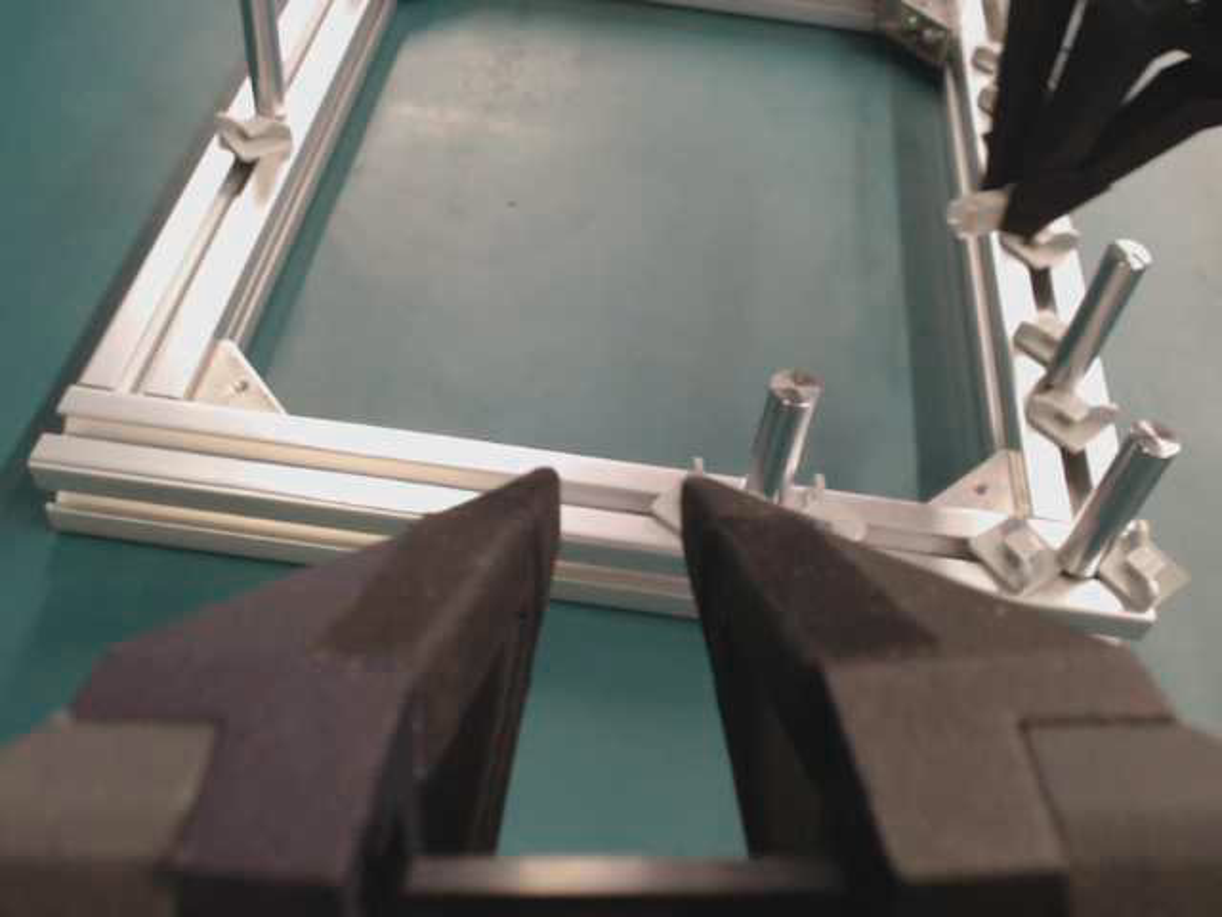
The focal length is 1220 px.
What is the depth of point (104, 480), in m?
0.321
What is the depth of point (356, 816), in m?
0.066
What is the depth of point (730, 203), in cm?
46.5
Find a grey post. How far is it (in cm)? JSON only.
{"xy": [1114, 505], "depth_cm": 29.9}
